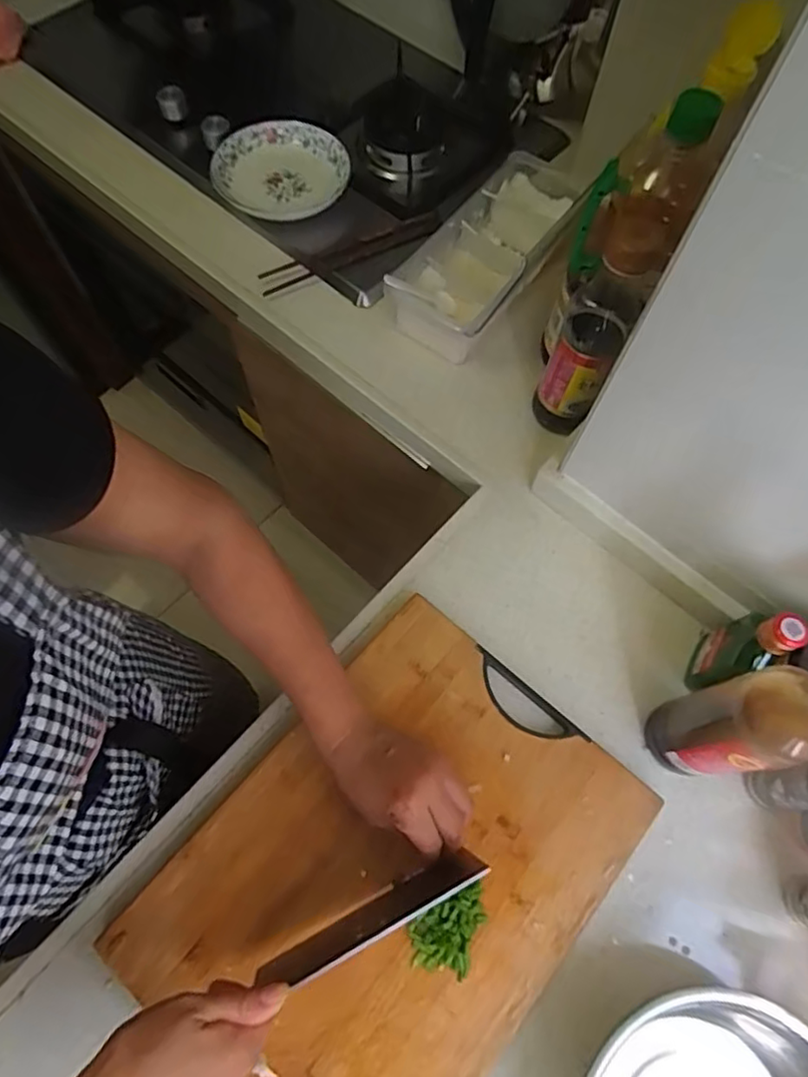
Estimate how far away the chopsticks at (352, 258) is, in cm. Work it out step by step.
Opposite edges: (266, 290), (428, 237)
True span: about 22.0 cm
Apparent span = sqrt((428 - 266)^2 + (290 - 237)^2) = 170 px
Focal length: about 600 px
Distance = focal length * true span / apparent span = 600 * 22.0 / 170 = 77.6 cm
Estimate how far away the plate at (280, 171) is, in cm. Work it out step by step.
Opposite edges: (209, 171), (351, 171)
True span: about 19.2 cm
Apparent span = 351 - 209 = 142 px
Distance = focal length * true span / apparent span = 600 * 19.2 / 142 = 81.1 cm
